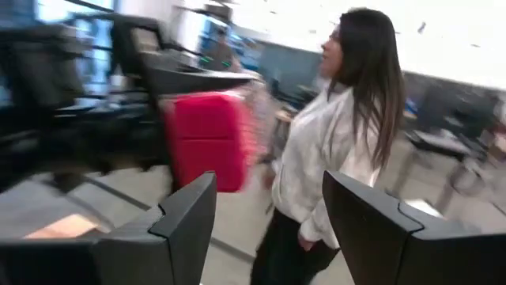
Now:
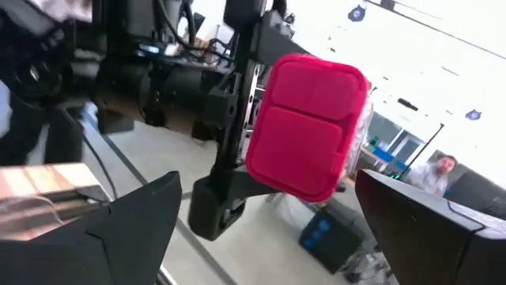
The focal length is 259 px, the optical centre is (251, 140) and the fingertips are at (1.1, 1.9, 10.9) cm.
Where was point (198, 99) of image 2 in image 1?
[131, 142]
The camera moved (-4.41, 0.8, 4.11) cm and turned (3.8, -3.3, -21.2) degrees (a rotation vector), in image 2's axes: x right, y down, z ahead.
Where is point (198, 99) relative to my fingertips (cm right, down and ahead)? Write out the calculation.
Match in image 1: (131, 142)
Lens distortion: small
Corrected for the turn = (131, 142) rotated by (-3.8, 3.3, 21.2) degrees = (153, 119)
Shift in x = 153 - 198 = -45 px
Pixels from centre = 153 - 251 = -98 px
Depth = (focal length * move right - pixels from centre * move ahead) / shift = (259 * (-4.41) - (-98) * 4.11) / (-45) = (-1142.19 - (-402.78)) / (-45) = -739.41 / (-45) = 16.4 cm
Right of the camera = (x - centre x) * depth / focal length = (198 - 251) * 16.4 / 259 = -3.4 cm
Down from the camera = (y - centre y) * depth / focal length = (99 - 140) * 16.4 / 259 = -2.6 cm
Offset = (right, down, depth) - fingertips = (-3.4, -2.6, 16.4) - (1.1, 1.9, 10.9) = (-4.5, -4.5, 5.5) cm
Would closing now pinch that exact spot? no
